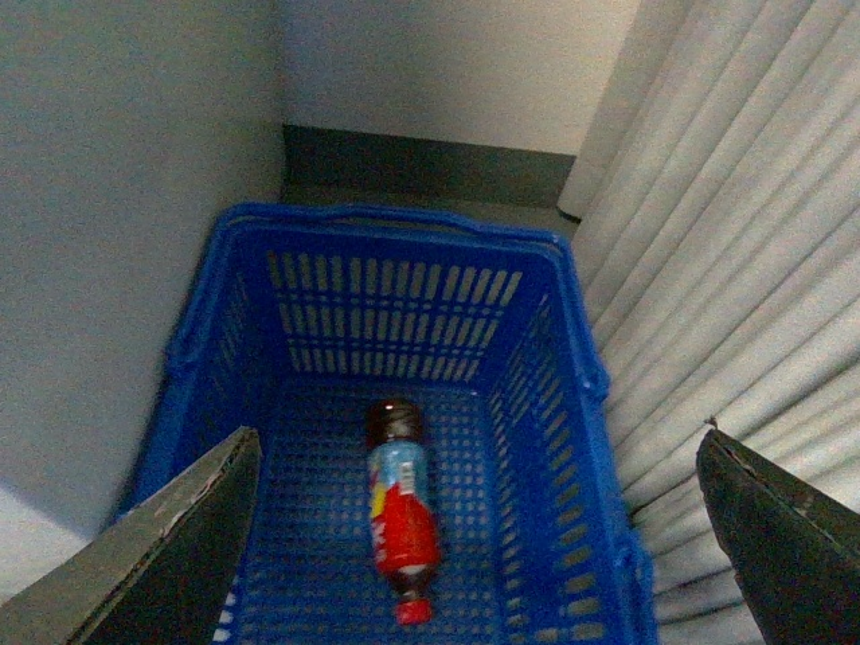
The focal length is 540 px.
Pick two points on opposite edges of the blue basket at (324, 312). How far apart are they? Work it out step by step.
Real size ≈ 31.5 cm
Edges: (156, 423), (603, 426)
Apparent size = √((603 - 156)² + (426 - 423)²) = 447 px
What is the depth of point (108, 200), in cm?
30.6
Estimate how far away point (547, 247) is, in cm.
49.2
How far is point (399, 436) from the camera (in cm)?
59.1
